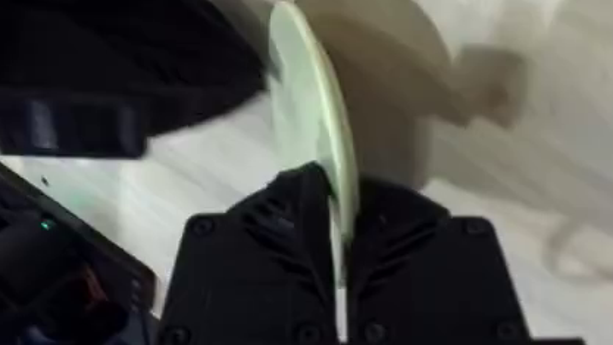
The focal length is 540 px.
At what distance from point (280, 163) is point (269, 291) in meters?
0.159

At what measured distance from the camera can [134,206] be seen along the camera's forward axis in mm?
404

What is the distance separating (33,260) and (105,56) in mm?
296

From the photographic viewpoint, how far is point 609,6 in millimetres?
167

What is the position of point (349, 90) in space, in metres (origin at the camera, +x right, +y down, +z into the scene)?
(0.019, -0.037, 0.241)

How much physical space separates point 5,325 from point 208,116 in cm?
28.4

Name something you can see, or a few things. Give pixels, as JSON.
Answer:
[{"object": "plate", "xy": [299, 81]}]

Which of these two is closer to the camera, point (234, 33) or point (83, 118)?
point (83, 118)

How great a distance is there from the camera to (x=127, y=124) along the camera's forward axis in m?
0.192

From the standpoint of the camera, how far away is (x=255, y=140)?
294mm

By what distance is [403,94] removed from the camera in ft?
0.746

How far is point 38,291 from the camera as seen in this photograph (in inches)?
16.83

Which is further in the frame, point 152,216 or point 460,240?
point 152,216

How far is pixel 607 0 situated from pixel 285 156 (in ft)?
0.490

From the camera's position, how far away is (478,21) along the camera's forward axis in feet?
0.631

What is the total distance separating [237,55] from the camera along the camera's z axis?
230mm

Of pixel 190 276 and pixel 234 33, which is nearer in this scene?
pixel 190 276

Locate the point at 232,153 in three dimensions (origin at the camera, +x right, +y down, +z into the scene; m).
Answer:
(-0.042, -0.011, 0.310)
